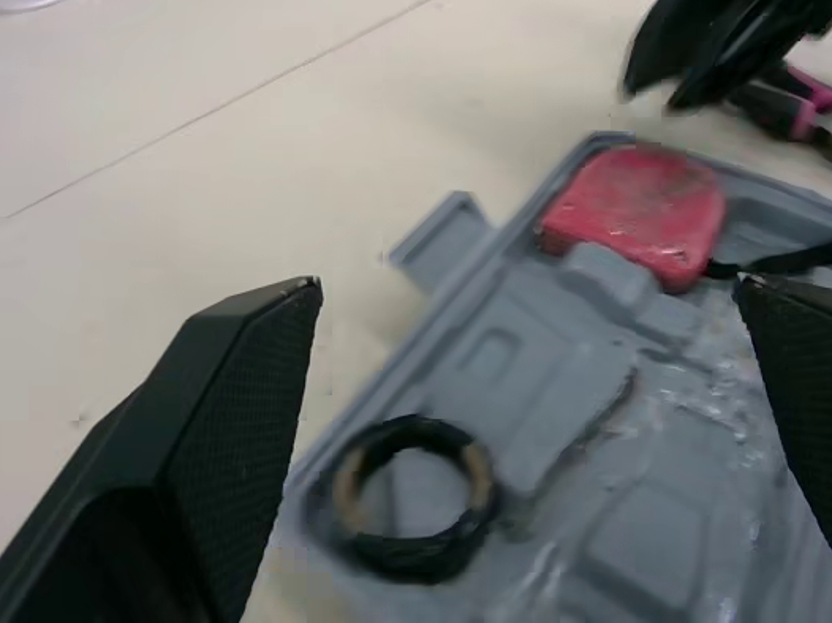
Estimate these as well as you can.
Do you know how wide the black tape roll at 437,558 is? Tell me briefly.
The black tape roll at 437,558 measures 4 cm across.
